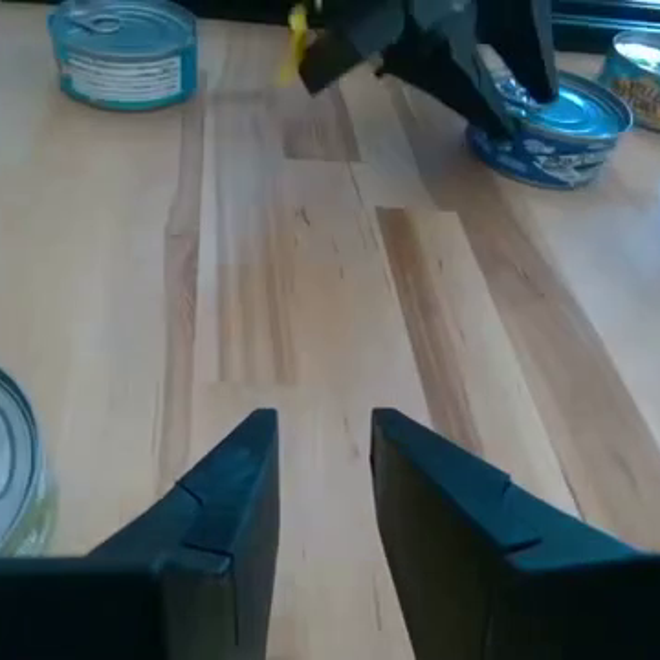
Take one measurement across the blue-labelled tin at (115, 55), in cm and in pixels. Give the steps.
True size ≈ 7.6 cm
Opposite edges: (55, 55), (195, 55)
Size in pixels = 195 - 55 = 140 px
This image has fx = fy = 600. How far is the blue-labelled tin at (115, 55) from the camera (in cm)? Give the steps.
Depth = focal length · true size / size in pixels = 600 · 7.6 / 140 = 32.6 cm
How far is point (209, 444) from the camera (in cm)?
20.2
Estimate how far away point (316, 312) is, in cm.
24.9
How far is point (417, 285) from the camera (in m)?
0.268
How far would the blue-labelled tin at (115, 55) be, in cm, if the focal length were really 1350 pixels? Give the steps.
Depth = focal length · true size / size in pixels = 1350 · 7.6 / 140 = 73.3 cm
